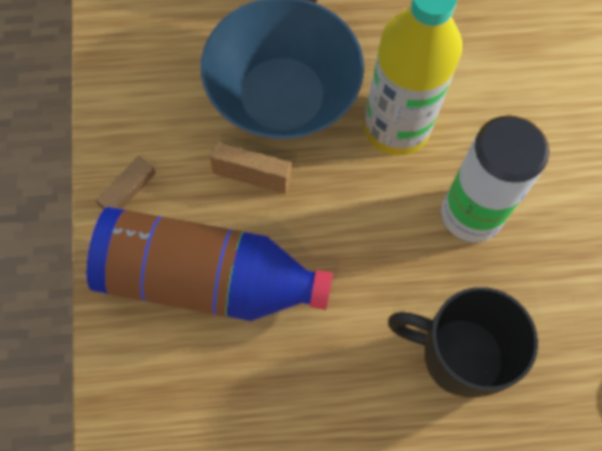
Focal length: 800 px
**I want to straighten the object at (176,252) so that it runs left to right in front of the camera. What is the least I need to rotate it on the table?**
Roughly 10°.

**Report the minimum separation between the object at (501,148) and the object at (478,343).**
Roughly 6 centimeters.

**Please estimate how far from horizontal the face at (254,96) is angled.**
Roughly 0°.

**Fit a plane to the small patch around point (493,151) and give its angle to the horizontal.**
Roughly 1°.

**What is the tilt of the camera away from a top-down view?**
Roughly 21°.

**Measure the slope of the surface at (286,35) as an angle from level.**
Roughly 57°.

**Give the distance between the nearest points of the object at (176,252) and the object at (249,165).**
Roughly 5 centimeters.

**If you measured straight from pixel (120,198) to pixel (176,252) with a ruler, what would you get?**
Roughly 10 centimeters.

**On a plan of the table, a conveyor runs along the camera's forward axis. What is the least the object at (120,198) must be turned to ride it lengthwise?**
Roughly 34°.

